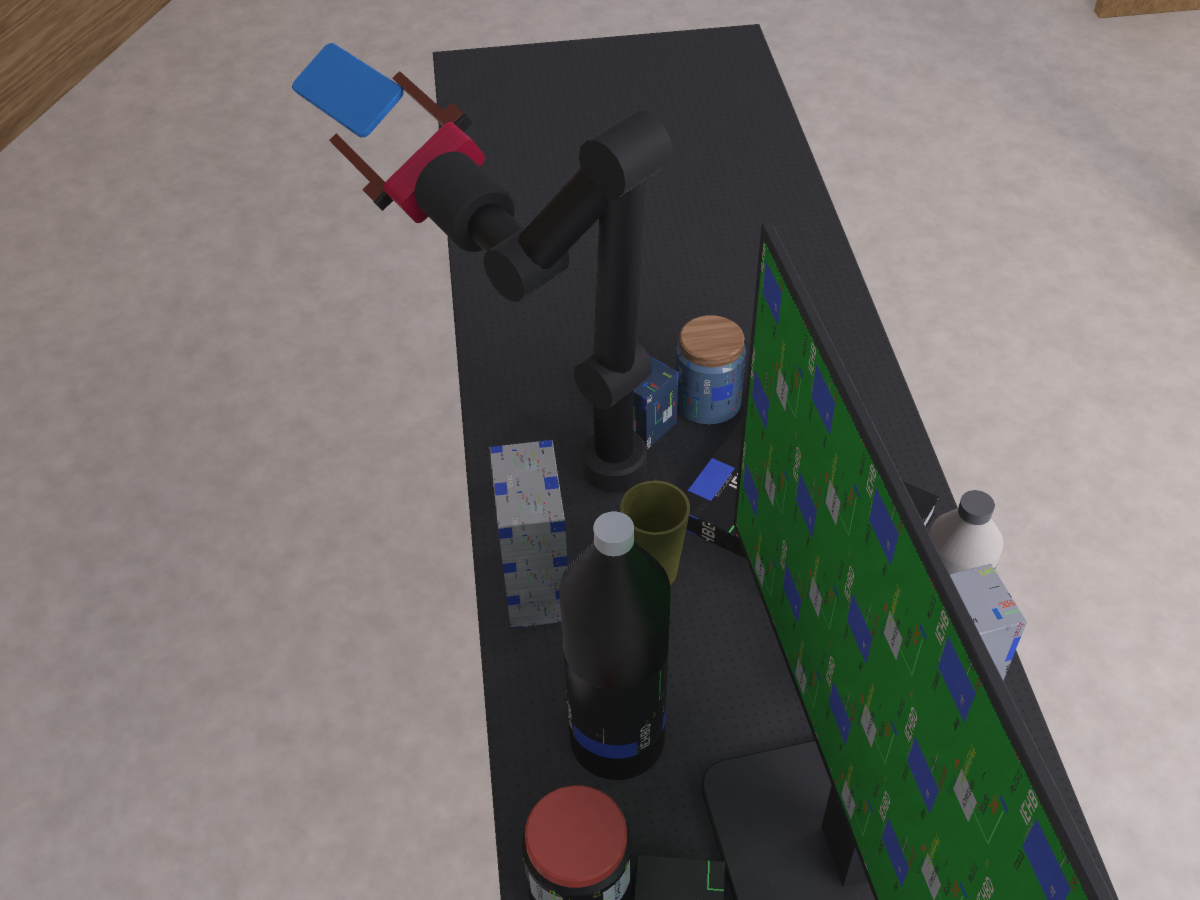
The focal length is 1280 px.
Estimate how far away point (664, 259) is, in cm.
163.5
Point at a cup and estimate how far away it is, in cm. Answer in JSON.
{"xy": [658, 515], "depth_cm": 128.0}
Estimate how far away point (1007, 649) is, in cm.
109.6
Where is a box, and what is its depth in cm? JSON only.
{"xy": [530, 530], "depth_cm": 115.3}
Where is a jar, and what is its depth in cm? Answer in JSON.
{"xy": [710, 369], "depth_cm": 137.5}
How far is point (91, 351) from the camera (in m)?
2.862
